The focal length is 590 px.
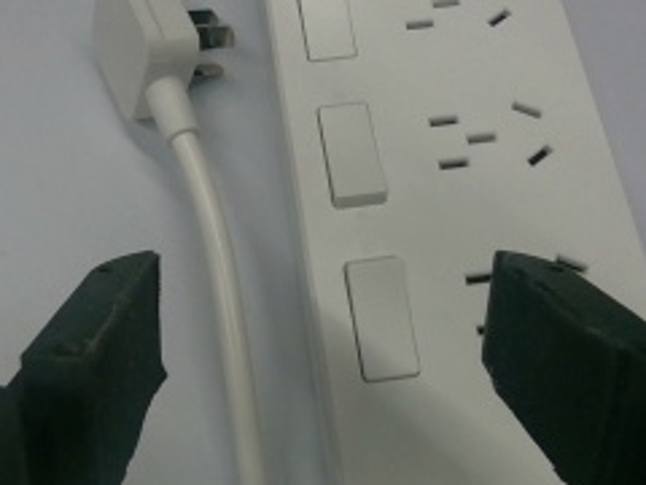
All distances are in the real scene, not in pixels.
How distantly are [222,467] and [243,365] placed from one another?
2.8 centimetres

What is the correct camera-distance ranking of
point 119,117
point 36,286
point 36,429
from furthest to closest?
point 119,117
point 36,286
point 36,429

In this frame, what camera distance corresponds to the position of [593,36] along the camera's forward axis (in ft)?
0.674

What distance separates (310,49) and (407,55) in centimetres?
2.7

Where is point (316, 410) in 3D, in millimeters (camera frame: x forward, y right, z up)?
(154, -2, -45)

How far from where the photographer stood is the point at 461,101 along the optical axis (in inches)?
6.49

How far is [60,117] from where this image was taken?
0.179 metres

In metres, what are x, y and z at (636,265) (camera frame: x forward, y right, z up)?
(0.152, 0.077, -0.006)

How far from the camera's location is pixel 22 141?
0.576ft

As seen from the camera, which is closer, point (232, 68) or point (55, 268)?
point (55, 268)

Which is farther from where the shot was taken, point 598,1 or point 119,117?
point 598,1

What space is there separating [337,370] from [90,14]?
0.147 meters

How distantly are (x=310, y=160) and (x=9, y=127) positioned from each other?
99mm

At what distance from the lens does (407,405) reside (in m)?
0.133

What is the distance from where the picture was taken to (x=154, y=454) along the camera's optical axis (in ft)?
0.485

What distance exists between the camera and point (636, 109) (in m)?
0.197

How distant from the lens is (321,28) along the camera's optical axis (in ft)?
0.552

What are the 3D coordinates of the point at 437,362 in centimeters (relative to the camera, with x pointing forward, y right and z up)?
(13.8, 2.6, -2.8)

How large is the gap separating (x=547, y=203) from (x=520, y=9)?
61 mm

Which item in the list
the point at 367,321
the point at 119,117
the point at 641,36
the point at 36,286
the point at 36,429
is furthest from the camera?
the point at 641,36

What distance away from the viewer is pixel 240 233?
0.170 metres

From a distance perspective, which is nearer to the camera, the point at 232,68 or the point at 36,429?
the point at 36,429

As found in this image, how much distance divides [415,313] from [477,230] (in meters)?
0.028
